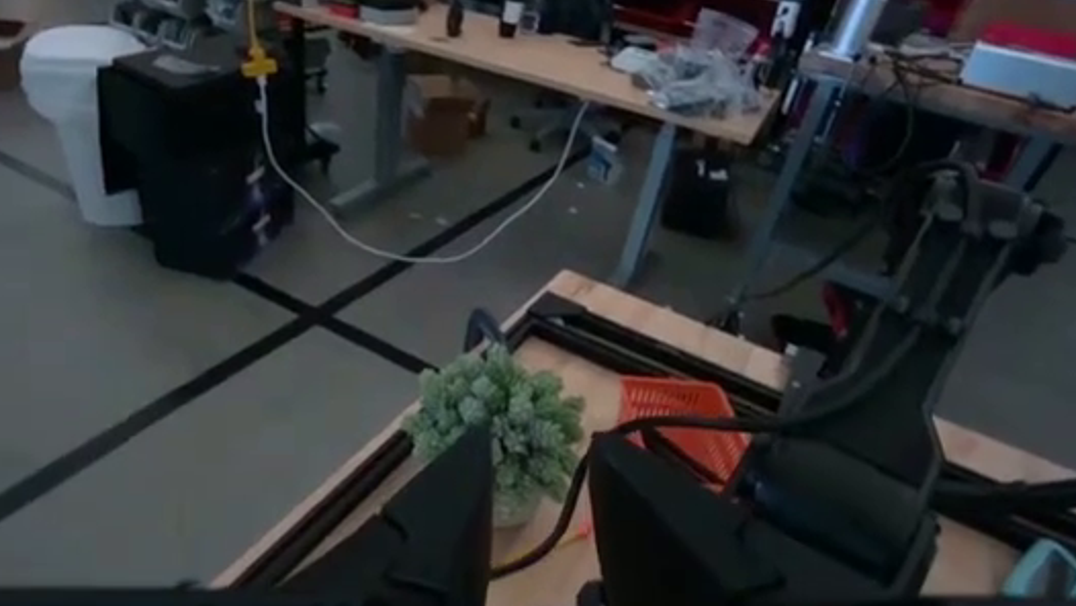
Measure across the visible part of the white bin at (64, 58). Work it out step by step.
True size ≈ 61.6 cm
Edge pixels: (78, 206), (84, 26)
Size in pixels = √((84 − 78)² + (206 − 26)²) = 180 px
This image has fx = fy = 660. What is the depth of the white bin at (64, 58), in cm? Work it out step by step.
Distance from the camera = focal length × true size / size in pixels = 660 × 61.6 / 180 = 225.9 cm
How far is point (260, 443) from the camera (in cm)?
170.9
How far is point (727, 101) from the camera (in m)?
2.069
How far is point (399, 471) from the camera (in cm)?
62.2
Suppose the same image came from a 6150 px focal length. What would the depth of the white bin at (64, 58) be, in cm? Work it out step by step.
Distance from the camera = focal length × true size / size in pixels = 6150 × 61.6 / 180 = 2104.7 cm
